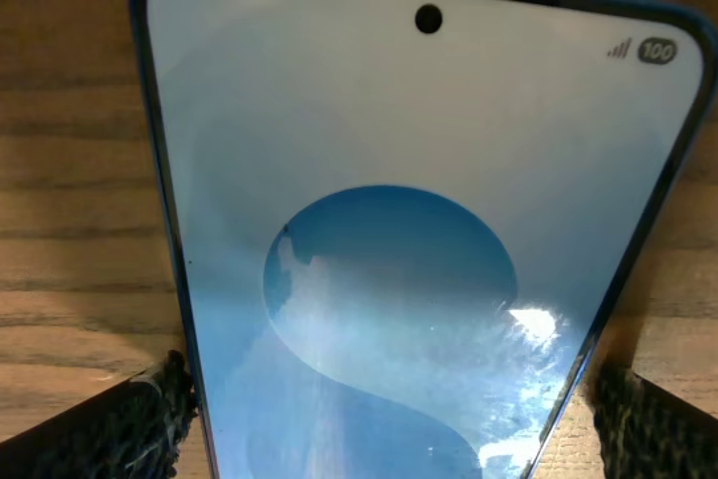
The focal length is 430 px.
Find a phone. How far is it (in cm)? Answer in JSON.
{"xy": [419, 152], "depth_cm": 6.1}
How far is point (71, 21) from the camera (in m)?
0.06
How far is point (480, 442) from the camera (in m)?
0.10
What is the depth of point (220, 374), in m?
0.09
